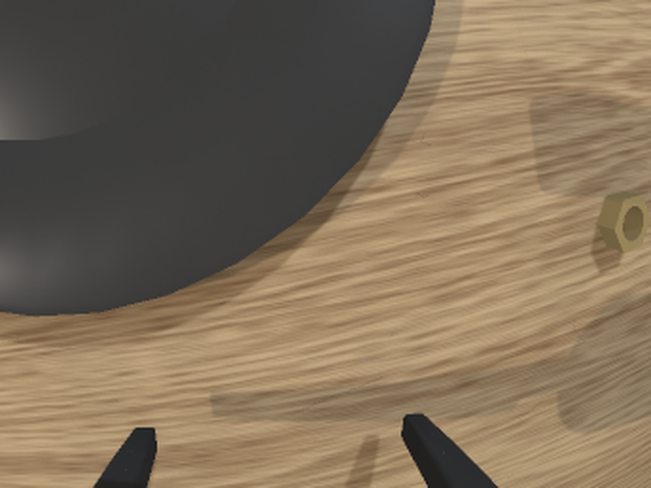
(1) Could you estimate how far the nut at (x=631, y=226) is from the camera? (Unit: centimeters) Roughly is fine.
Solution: Approximately 15 centimeters.
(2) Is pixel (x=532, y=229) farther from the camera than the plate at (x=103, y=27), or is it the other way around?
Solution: Pixel (x=532, y=229).
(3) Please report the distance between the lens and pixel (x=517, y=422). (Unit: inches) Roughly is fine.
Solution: Approximately 7 inches.
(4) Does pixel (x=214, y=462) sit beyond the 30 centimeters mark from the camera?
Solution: No.
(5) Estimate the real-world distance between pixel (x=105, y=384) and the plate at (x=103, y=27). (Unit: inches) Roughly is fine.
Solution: Approximately 4 inches.
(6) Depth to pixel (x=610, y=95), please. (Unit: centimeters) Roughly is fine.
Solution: Approximately 14 centimeters.
